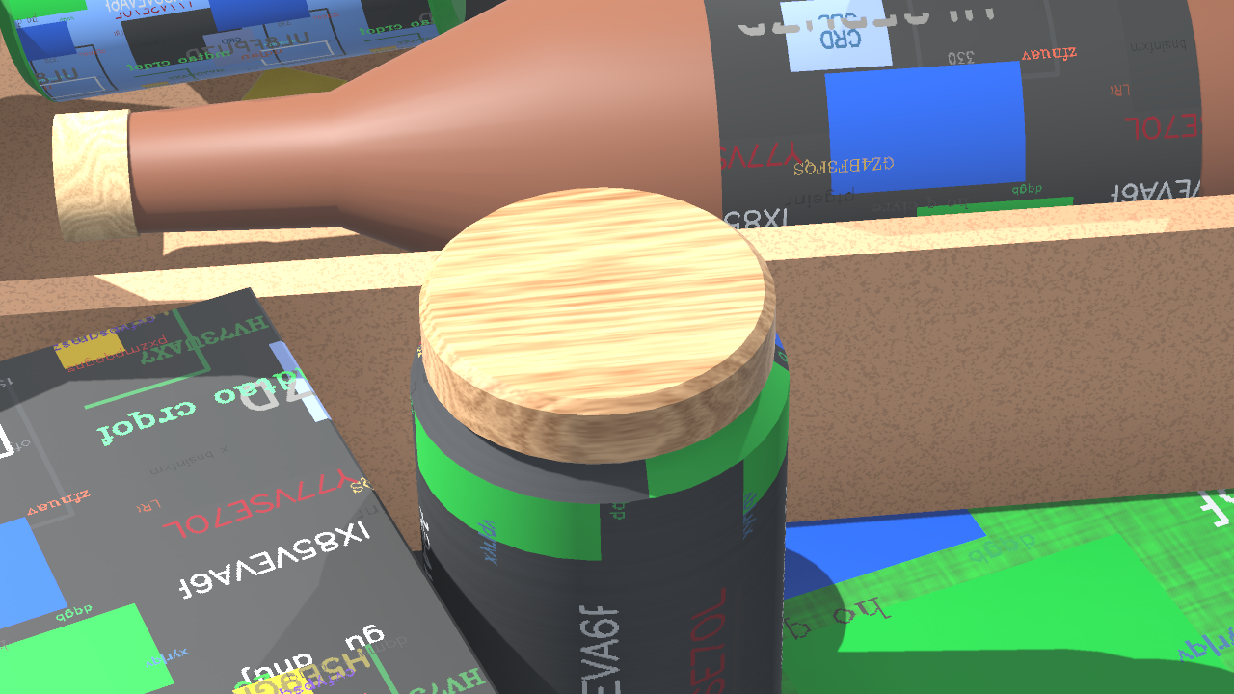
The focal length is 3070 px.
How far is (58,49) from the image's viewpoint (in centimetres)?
75.5

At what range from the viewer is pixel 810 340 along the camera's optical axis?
651 mm

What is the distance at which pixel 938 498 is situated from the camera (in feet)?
2.245

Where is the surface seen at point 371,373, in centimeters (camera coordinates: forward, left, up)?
(64.5, 5.2, -0.6)

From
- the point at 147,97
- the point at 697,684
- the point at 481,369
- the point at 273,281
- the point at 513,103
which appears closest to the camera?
the point at 481,369

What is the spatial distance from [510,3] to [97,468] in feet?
0.626

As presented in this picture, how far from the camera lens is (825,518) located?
68.5cm

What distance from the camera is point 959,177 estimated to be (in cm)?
69.7

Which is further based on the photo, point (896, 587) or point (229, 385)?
point (896, 587)

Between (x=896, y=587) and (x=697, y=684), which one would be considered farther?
(x=896, y=587)

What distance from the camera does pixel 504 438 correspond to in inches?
20.93

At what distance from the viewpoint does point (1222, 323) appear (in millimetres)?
659

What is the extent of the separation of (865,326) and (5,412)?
7.18 inches

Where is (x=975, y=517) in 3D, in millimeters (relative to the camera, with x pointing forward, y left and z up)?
(685, -80, -38)

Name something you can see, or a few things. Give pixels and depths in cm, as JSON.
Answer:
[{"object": "bottle", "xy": [694, 120], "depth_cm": 69.0}]

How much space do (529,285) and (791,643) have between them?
14.3 cm

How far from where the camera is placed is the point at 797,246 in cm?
64.0

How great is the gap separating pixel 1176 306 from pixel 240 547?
0.217 metres
